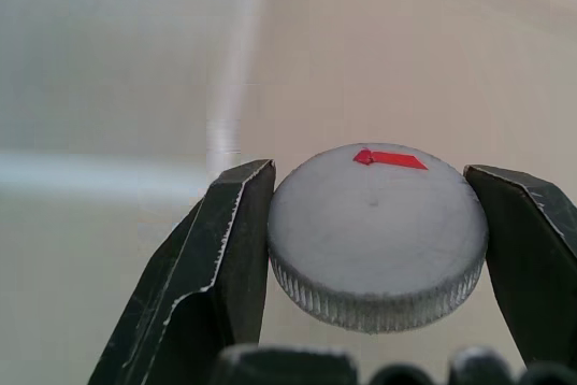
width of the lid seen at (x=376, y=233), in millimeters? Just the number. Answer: 43
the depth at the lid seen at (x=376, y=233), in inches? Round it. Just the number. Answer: 3
